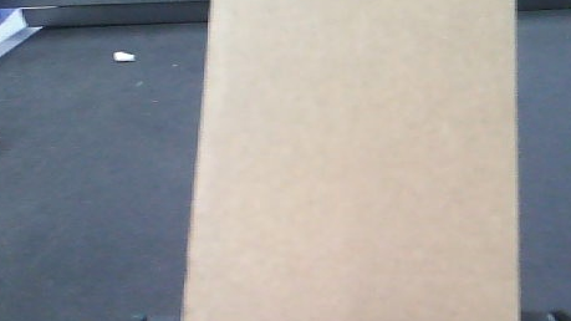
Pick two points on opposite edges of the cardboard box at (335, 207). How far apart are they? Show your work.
Actual size ~ 4.9 cm
Edge pixels: (192, 207), (518, 207)
Apparent size = 518 - 192 = 326 px
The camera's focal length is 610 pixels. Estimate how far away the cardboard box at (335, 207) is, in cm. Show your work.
Distance = focal length * actual size / apparent size = 610 * 4.9 / 326 = 9.2 cm
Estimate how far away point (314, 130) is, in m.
0.094
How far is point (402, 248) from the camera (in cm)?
9.1
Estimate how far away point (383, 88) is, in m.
0.095
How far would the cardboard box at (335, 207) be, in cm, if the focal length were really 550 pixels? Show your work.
Distance = focal length * actual size / apparent size = 550 * 4.9 / 326 = 8.3 cm
